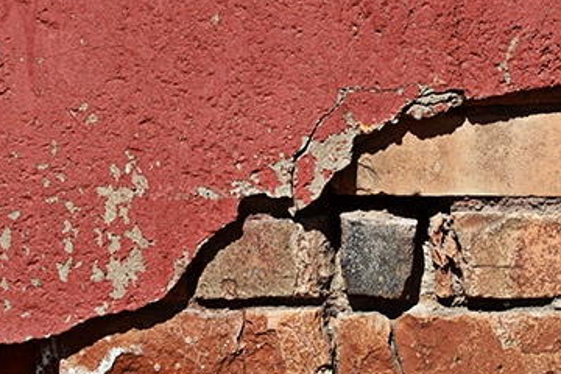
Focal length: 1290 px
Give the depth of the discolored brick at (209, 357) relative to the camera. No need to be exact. 1051 mm.
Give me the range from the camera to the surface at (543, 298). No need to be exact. 1044 mm.
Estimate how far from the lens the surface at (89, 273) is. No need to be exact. 1041 mm.
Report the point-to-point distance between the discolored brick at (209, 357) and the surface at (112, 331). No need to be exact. 82 mm.
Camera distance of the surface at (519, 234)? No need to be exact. 1040 mm.
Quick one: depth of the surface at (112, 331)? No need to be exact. 1053 mm.
